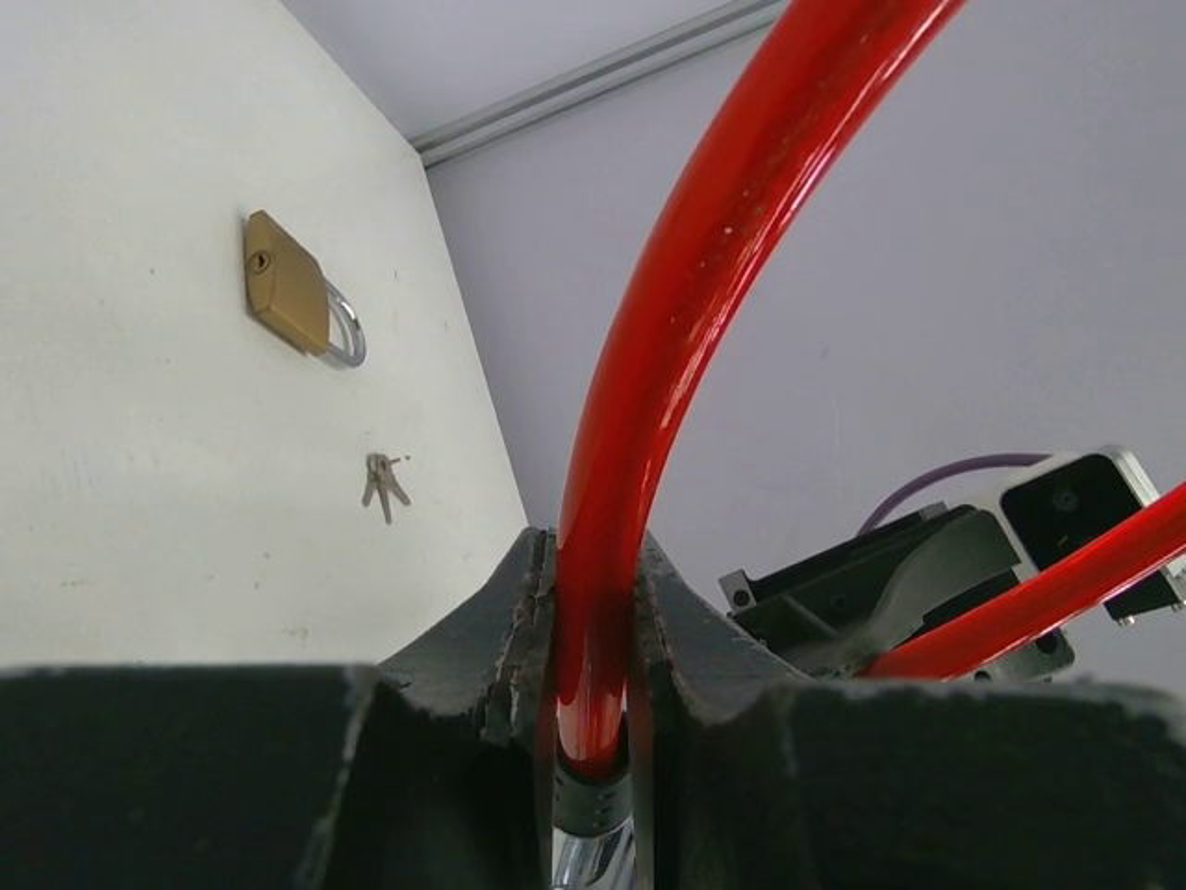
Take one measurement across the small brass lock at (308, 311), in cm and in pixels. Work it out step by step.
Actual span ≈ 9.7 cm
Edge pixels: (245, 247), (360, 363)
Span in the image = √((360 - 245)² + (363 - 247)²) = 163 px
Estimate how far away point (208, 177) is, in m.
0.376
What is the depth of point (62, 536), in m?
0.229
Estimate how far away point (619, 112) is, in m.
0.785
